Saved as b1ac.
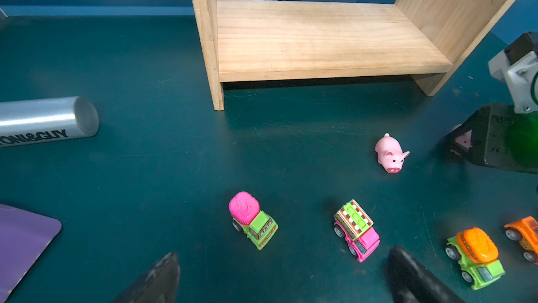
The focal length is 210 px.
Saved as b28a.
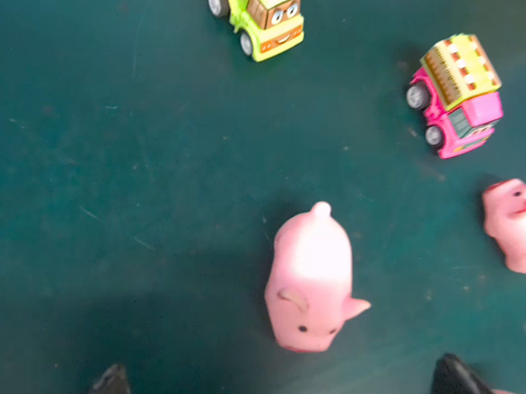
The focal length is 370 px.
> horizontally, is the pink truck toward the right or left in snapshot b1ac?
right
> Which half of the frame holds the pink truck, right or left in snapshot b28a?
right
